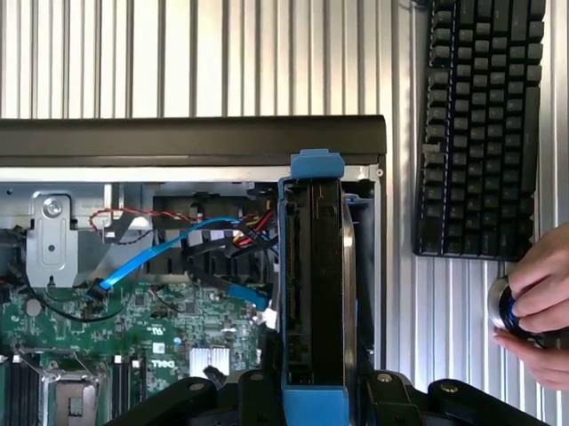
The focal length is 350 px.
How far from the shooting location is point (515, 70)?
37.6 cm

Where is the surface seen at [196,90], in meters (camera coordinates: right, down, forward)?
(-0.107, -0.156, 0.426)

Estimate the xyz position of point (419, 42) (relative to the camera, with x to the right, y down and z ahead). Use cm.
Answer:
(16.1, -20.9, 41.3)

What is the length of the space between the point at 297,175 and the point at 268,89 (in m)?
0.34

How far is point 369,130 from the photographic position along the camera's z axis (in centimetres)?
24.3

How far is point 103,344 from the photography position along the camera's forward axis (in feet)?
1.32

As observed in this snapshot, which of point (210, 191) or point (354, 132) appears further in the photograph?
point (210, 191)

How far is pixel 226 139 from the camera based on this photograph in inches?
9.72

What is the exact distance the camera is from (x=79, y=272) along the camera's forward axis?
1.063 ft

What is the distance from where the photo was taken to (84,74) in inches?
17.00

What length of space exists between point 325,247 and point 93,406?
42.3 centimetres

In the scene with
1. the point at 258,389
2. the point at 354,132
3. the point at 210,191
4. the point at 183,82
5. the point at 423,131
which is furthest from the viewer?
the point at 183,82

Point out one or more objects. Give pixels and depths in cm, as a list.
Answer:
- black keyboard (480, 133): 37.6 cm

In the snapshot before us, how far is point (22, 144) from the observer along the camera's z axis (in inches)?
10.00

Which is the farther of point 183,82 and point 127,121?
point 183,82

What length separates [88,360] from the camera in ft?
1.32

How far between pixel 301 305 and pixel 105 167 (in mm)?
206

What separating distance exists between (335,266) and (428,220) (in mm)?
306
